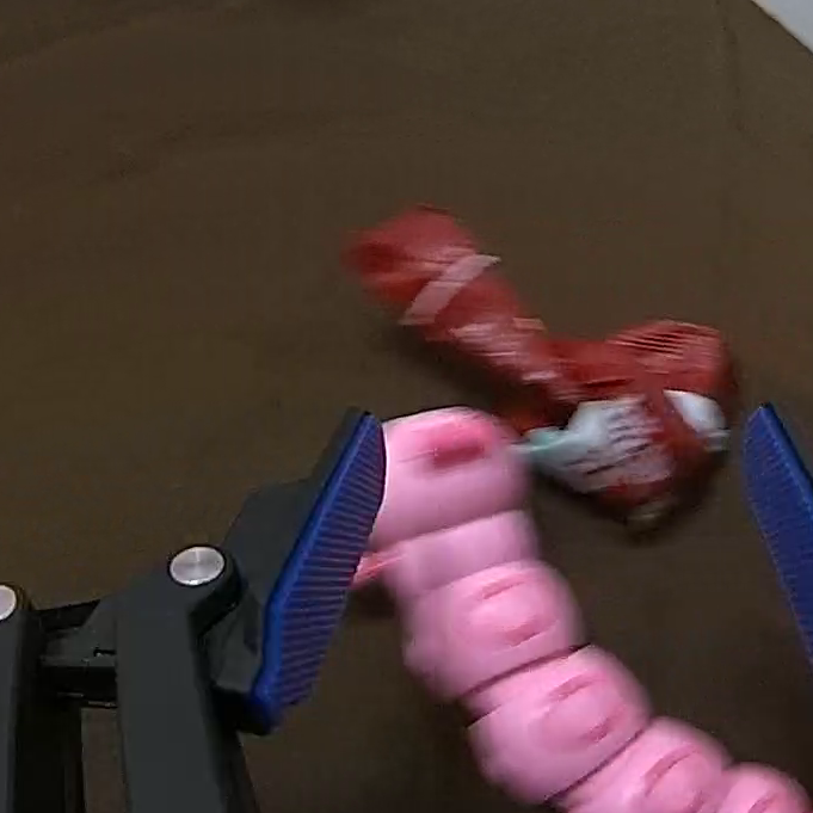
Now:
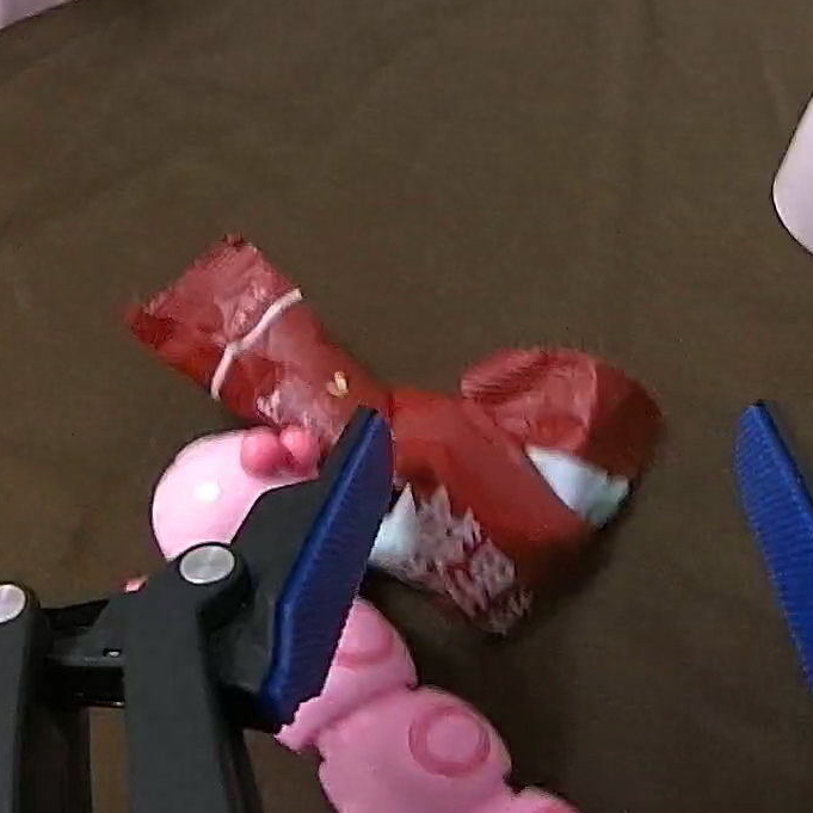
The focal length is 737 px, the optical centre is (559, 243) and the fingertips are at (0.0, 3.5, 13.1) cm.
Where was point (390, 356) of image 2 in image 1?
[549, 312]
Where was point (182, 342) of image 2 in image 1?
[401, 270]
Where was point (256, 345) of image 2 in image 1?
[468, 285]
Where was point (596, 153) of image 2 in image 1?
[699, 195]
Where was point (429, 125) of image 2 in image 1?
[569, 144]
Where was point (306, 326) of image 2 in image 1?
[499, 278]
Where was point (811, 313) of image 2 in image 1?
out of view
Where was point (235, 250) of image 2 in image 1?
[435, 213]
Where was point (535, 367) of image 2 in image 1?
[671, 333]
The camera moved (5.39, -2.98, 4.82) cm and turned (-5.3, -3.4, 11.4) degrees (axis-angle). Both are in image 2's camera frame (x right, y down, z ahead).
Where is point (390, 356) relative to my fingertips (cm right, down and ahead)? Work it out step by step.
In image 1: (549, 312)
Lens distortion: small
Without the rotation = (549, 312) rotated by (5.3, 3.4, -11.4) degrees = (600, 240)
Parallax in x = 600 − 390 = 210 px
Pixels from centre = 600 − 559 = 41 px
Depth = (focal length × move right − pixels from centre × move ahead) / parallax = (737 × 5.39 − 41 × 4.82) / 210 = (3972.43 − 197.62) / 210 = 3774.81 / 210 = 18.0 cm
Right of the camera = (x − centre x) × depth / focal length = (390 − 559) × 18.0 / 737 = -4.1 cm
Down from the camera = (y − centre y) × depth / focal length = (356 − 243) × 18.0 / 737 = 2.8 cm
Offset = (right, down, depth) − fingertips = (-4.1, 2.8, 18.0) − (0.0, 3.5, 13.1) = (-4.1, -0.7, 4.9) cm
Between the fingers? no
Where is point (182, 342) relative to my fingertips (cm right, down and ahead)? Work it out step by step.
In image 1: (401, 270)
Lens distortion: too large to triangulate
Depth ≈ 14.9 cm
Right of the camera ≈ -8.5 cm
Down from the camera ≈ 2.2 cm
Offset = (right, down, depth) − fingertips = (-8.5, 2.2, 14.9) − (0.0, 3.5, 13.1) = (-8.5, -1.3, 1.8) cm
Between the fingers? no
